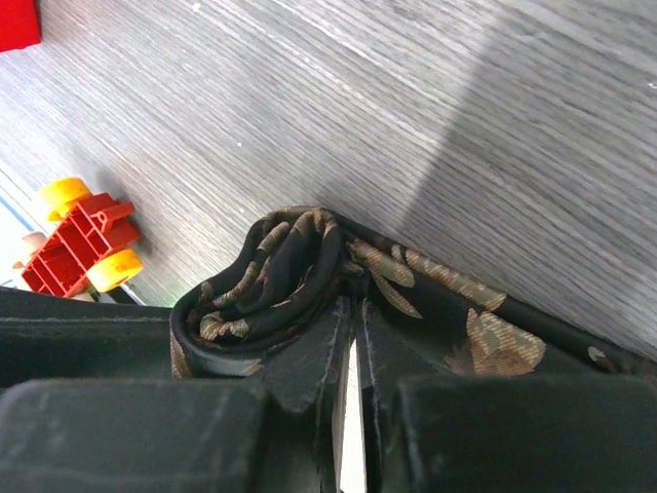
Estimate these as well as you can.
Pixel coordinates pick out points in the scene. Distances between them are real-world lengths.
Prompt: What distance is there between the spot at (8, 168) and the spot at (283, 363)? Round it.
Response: Roughly 15 in.

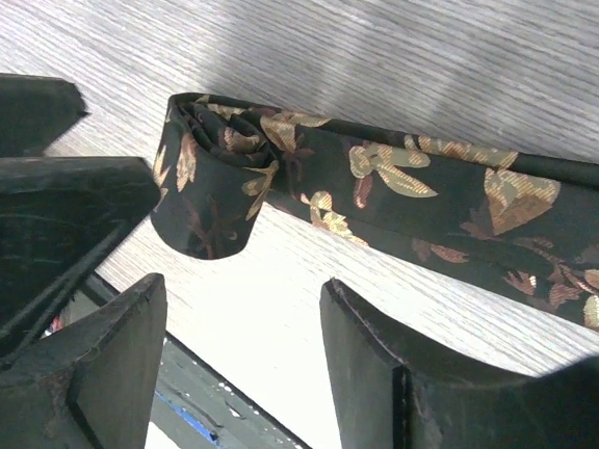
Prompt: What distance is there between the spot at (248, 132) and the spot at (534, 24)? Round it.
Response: Roughly 4 in.

